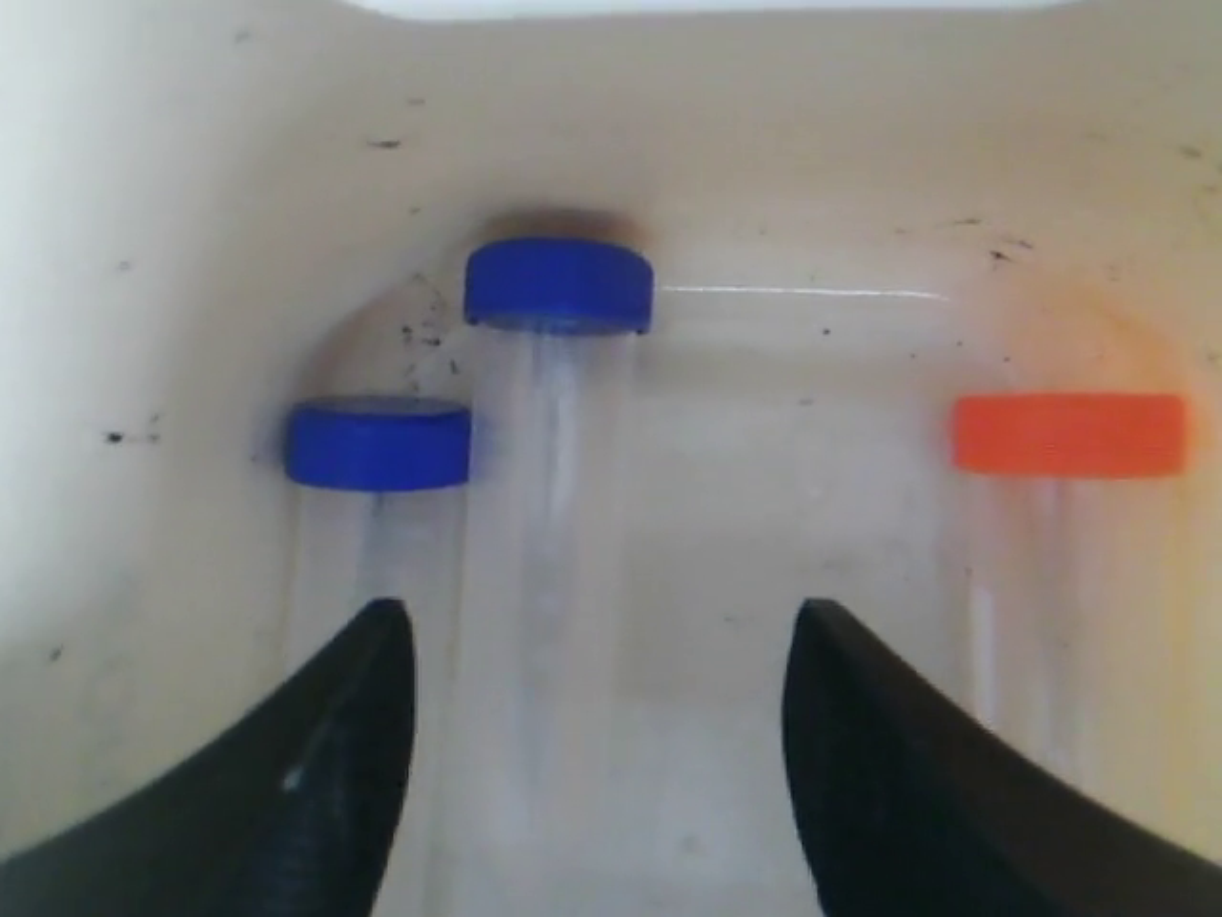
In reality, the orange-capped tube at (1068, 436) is 0.6 inches wide.
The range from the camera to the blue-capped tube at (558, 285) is 6.2 inches.
